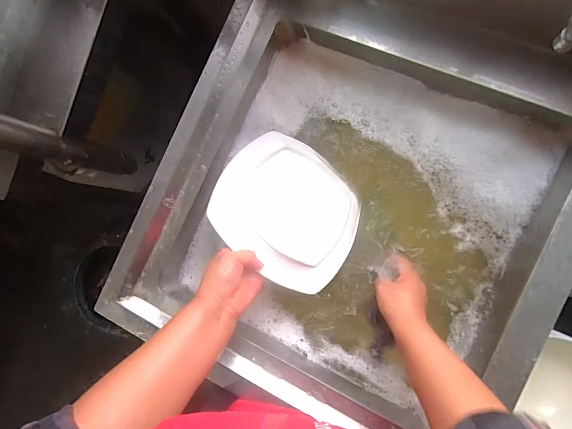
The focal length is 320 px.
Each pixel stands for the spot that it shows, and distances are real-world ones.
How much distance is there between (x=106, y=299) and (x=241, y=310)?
0.263 meters

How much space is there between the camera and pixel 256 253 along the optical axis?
0.462m

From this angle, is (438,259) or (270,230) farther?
(438,259)

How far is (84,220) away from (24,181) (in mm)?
371

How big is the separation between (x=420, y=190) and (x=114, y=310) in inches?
21.65

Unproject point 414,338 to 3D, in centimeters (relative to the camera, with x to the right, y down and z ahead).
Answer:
(16.9, 16.4, 42.3)

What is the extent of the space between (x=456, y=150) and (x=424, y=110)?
85 mm

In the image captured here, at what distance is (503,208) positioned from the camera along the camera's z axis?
52.2 cm

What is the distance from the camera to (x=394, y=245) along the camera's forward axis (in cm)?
55.1

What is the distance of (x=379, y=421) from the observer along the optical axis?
46.7 cm

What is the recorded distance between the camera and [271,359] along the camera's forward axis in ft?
1.631

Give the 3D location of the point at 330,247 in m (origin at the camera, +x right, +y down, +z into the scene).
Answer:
(0.072, 0.053, 0.517)

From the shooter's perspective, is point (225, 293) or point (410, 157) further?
point (410, 157)

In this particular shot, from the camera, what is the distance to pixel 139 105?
3.240 feet

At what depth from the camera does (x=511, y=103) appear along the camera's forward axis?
0.505 m

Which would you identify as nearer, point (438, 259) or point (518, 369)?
point (518, 369)

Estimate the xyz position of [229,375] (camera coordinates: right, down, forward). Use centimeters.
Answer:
(-8.7, 24.7, 49.1)

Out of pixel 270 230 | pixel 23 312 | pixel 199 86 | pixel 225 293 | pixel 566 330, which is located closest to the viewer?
pixel 225 293

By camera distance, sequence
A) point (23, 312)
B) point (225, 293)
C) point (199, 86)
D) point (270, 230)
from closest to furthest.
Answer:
point (225, 293) < point (270, 230) < point (199, 86) < point (23, 312)

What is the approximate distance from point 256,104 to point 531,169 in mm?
472

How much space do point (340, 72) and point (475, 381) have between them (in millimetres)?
510

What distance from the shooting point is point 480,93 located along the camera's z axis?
51.3 centimetres

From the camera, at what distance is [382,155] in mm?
556
